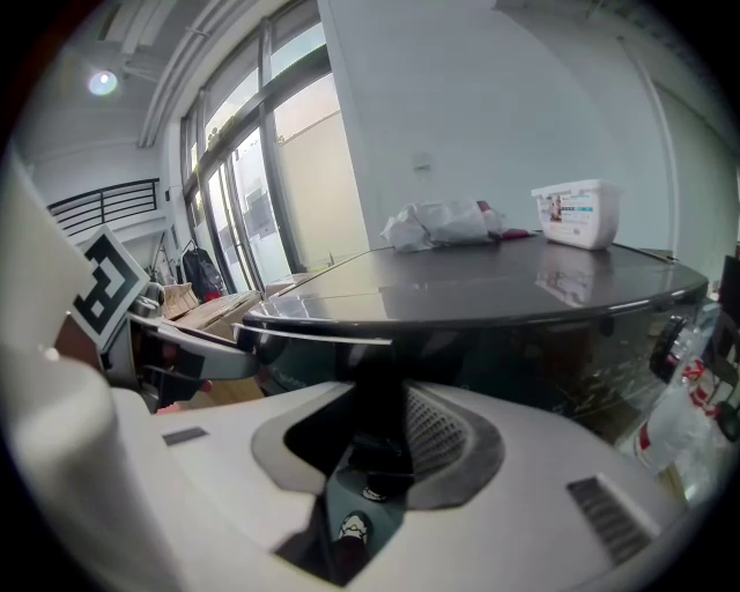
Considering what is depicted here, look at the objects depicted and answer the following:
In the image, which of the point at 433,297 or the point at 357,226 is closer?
the point at 433,297

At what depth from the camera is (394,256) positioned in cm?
33.5

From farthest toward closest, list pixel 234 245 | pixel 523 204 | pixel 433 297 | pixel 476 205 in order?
1. pixel 234 245
2. pixel 523 204
3. pixel 476 205
4. pixel 433 297

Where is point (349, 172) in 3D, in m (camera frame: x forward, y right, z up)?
(1.147, -0.204, 0.904)

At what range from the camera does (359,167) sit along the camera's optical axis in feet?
2.812

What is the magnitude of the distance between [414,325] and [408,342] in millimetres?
12

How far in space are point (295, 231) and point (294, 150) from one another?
761mm

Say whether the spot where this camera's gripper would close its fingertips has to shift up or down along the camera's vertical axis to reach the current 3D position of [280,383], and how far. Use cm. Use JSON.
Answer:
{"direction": "down", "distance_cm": 3.1}

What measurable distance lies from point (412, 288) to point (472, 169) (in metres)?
0.941

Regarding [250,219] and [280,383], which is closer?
[280,383]

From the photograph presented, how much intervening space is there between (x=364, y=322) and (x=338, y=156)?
1.510 meters

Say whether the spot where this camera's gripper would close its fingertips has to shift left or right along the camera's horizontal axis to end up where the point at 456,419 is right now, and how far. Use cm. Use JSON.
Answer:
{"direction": "right", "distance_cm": 4.0}

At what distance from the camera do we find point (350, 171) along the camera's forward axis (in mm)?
1143

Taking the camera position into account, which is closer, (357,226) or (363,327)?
(363,327)

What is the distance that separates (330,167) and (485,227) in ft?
4.548

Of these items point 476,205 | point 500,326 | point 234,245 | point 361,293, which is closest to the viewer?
point 500,326

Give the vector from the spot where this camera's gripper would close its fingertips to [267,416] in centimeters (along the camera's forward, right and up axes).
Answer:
(-5.2, -3.7, 0.3)

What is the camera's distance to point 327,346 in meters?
0.115

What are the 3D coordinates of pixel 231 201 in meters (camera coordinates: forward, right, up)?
(1.639, -1.793, 1.134)

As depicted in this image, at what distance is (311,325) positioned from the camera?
0.429 feet

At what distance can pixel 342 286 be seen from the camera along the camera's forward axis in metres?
0.190

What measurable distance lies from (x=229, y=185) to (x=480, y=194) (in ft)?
8.584

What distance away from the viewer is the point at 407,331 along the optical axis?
0.110 m

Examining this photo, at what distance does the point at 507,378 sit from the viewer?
0.308ft

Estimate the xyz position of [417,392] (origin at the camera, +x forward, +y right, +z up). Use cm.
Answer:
(8.7, 2.2, -5.4)

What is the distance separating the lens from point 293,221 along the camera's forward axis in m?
1.492

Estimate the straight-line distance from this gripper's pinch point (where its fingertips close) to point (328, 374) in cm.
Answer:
3.0
